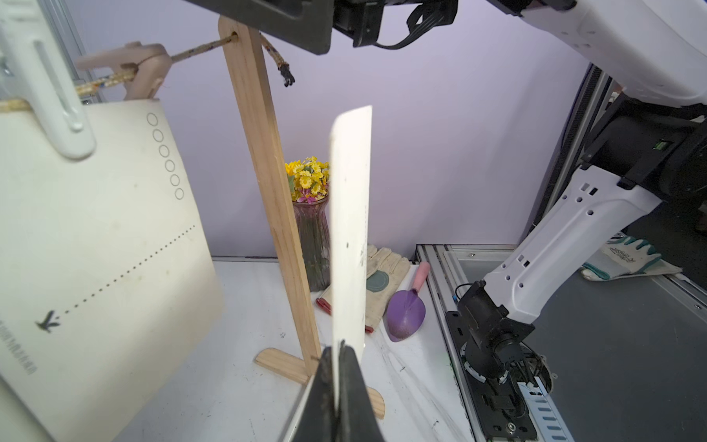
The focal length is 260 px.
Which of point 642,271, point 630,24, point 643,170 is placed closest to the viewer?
point 630,24

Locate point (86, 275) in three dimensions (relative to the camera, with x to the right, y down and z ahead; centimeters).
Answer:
(-12.5, 2.4, 11.8)

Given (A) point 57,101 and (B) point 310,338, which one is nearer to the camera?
(A) point 57,101

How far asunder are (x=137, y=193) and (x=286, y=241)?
15.4 cm

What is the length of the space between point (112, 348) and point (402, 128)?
56.0cm

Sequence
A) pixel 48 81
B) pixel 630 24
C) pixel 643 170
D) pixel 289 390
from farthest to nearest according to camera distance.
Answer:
pixel 289 390 → pixel 643 170 → pixel 630 24 → pixel 48 81

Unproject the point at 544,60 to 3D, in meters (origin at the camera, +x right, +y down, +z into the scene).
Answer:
(0.367, -0.291, 0.519)

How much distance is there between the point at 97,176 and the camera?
11.6 centimetres

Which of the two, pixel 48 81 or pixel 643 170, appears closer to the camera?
pixel 48 81

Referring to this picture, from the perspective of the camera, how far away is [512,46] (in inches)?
19.93

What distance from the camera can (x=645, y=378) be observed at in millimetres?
462

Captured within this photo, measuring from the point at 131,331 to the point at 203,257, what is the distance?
6.0 cm

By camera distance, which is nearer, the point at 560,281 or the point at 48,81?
the point at 48,81

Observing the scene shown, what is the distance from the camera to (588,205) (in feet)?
1.021

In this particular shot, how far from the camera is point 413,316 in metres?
0.528

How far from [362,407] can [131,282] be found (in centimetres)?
14.4

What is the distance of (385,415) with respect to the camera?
0.405 m

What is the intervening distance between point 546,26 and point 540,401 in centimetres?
47.6

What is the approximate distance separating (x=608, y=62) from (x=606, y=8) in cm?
5.0

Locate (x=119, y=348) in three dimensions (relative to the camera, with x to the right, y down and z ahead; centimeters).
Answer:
(-12.9, 6.6, 14.2)

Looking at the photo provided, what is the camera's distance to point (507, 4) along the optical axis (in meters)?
0.216

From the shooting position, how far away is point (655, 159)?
0.889ft

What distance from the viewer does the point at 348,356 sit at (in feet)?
0.265
